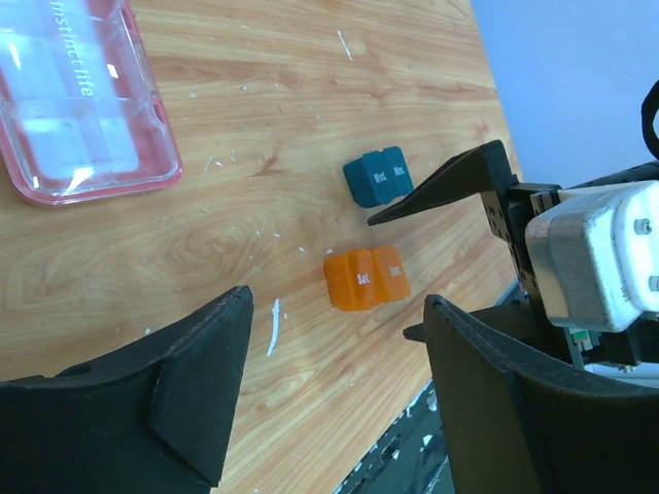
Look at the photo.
Q: Compare the spot at pixel column 210, row 337 with the spot at pixel column 63, row 338: which one is closer to the camera?
A: spot at pixel column 210, row 337
Q: Compare the spot at pixel column 619, row 201 with the spot at pixel column 452, row 34: which one is closer to the camera?
A: spot at pixel column 619, row 201
Q: Compare the spot at pixel column 538, row 448 with the spot at pixel column 630, row 241: which one is closer to the camera?
A: spot at pixel column 538, row 448
